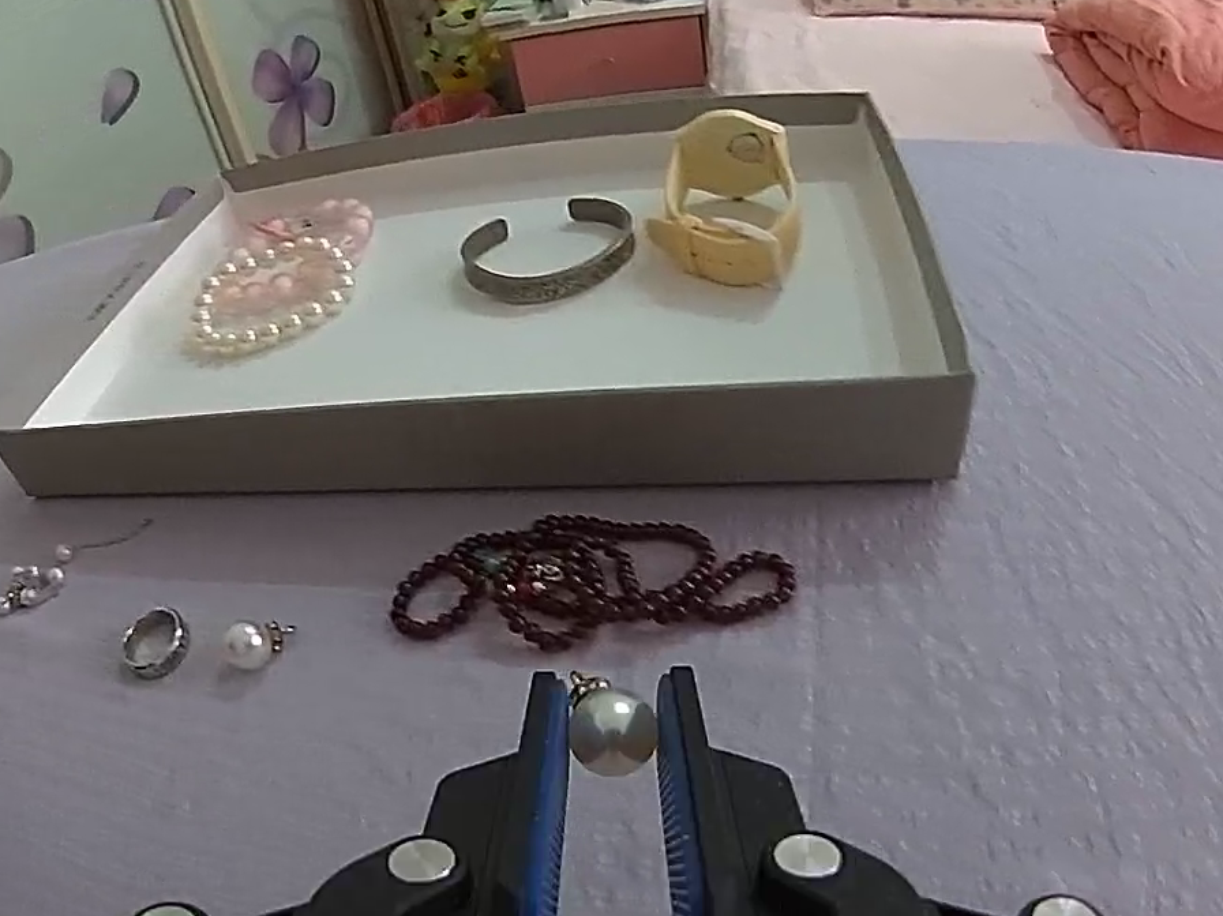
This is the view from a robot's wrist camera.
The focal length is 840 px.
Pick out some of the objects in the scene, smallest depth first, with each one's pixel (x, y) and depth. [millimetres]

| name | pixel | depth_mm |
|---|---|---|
| dark red bead necklace | [556, 579] | 203 |
| silver ring | [156, 644] | 212 |
| yellow watch | [721, 153] | 312 |
| white pearl bracelet | [207, 336] | 312 |

